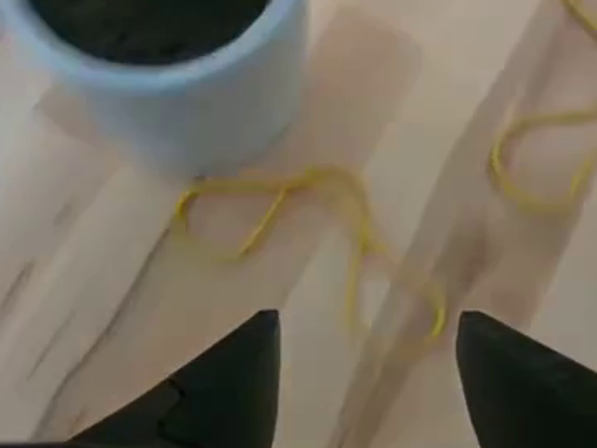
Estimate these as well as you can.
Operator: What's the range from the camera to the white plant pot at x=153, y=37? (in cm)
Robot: Somewhere near 16.0 cm.
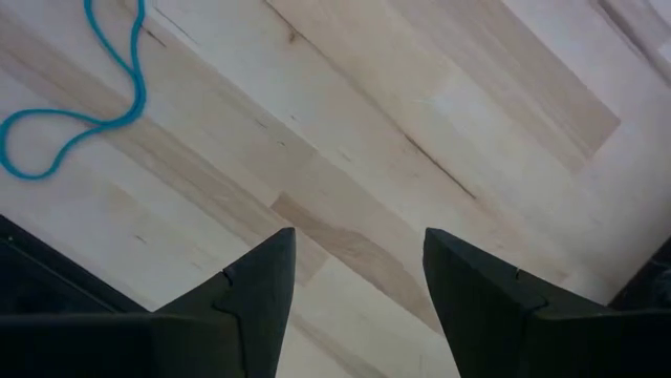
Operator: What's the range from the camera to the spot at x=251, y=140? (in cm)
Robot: Somewhere near 19.6 cm.
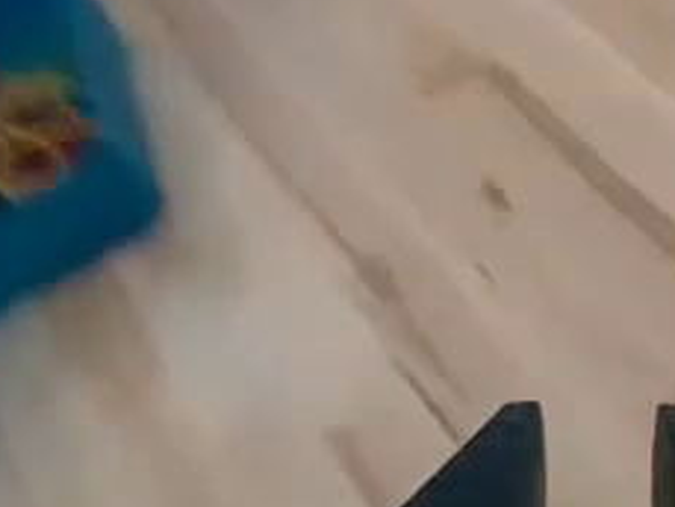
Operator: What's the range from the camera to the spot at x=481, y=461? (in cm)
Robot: Somewhere near 8.6 cm.
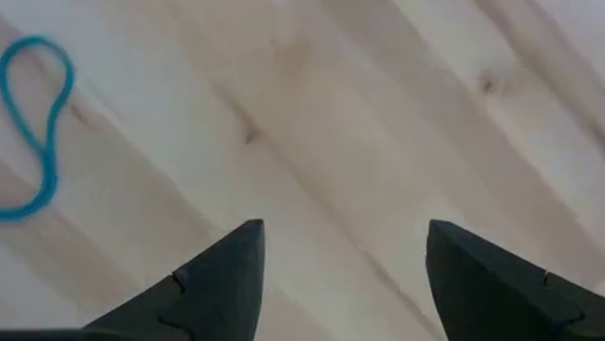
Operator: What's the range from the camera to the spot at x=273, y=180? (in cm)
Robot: Somewhere near 20.3 cm.
